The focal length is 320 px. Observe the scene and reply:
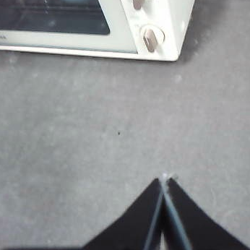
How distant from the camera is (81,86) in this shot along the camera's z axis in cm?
54.6

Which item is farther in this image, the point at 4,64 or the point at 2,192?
the point at 4,64

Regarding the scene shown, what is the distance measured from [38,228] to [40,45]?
0.975 feet

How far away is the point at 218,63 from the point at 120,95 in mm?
164

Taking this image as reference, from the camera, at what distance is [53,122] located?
1.709 feet

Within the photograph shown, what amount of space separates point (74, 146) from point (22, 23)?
0.694ft

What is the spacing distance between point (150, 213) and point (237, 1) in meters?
0.561

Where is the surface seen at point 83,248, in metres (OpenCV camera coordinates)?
(-0.007, 0.022, 0.058)

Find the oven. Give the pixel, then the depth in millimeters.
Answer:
(73, 2), 458 millimeters

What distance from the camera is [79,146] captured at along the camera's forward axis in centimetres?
48.6

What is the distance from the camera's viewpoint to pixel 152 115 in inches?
18.95

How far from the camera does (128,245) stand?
0.080 metres

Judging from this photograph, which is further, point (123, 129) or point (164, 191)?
point (123, 129)

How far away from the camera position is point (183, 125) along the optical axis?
1.507 ft

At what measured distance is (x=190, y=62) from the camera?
51.6 cm

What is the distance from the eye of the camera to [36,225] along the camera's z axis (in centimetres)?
43.9

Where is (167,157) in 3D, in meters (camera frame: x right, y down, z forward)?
(0.058, 0.045, 0.439)

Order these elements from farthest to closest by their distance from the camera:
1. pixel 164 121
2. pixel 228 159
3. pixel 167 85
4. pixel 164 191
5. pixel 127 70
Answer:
pixel 127 70 > pixel 167 85 > pixel 164 121 > pixel 228 159 > pixel 164 191
